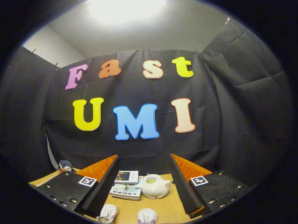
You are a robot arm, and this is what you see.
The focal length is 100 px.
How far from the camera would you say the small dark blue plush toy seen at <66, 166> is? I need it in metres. About 0.408 metres
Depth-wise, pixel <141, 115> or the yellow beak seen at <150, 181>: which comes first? The yellow beak seen at <150, 181>
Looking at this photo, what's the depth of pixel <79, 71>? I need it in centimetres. About 93.1 centimetres
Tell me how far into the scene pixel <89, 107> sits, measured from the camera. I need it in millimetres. About 838 millimetres
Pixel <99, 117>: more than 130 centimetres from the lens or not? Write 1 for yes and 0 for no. 0
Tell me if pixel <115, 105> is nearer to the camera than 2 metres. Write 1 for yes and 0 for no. 1
